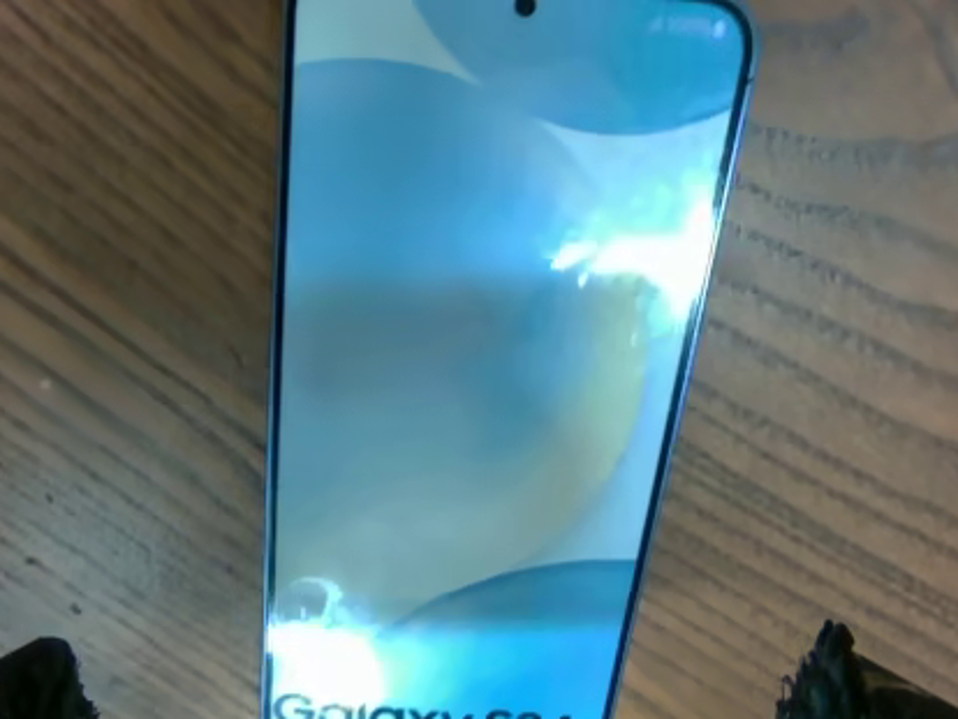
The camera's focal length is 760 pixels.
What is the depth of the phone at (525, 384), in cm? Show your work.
True span ≈ 7.5 cm
Edges: (272, 374), (686, 391)
Apparent span = √((686 - 272)² + (391 - 374)²) = 414 px
Depth = focal length × true span / apparent span = 760 × 7.5 / 414 = 13.8 cm
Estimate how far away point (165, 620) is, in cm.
16.1
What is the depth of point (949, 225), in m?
0.14
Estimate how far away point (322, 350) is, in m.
0.13
